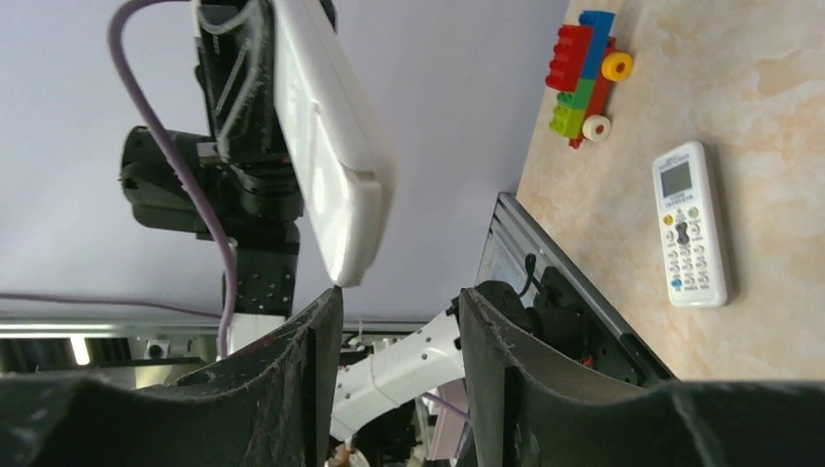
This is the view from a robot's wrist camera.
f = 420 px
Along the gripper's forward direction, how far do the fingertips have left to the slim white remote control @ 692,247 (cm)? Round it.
12
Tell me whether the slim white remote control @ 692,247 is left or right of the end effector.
right
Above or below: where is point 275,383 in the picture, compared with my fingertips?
below
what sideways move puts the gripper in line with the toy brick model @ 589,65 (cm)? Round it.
right 19
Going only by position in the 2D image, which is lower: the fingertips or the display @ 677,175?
the fingertips
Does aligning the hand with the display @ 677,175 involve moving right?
yes
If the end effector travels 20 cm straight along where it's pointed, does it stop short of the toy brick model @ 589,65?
yes
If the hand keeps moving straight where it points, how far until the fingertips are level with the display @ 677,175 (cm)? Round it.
18
